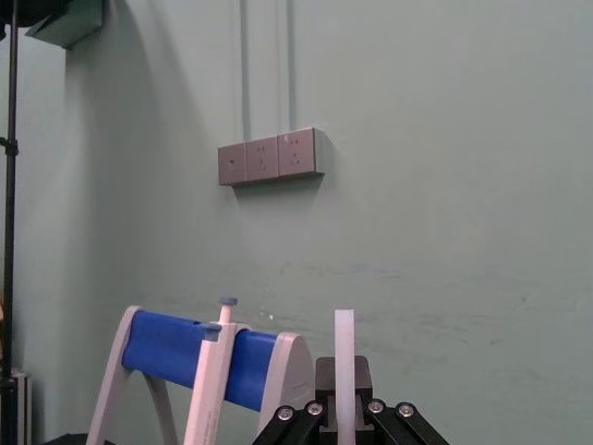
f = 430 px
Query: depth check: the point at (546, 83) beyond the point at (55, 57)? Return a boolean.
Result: false
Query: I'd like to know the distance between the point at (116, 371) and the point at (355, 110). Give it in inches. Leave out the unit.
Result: 22.6
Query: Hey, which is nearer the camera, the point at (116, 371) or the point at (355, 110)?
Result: point at (116, 371)
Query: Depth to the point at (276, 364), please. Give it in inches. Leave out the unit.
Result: 15.3
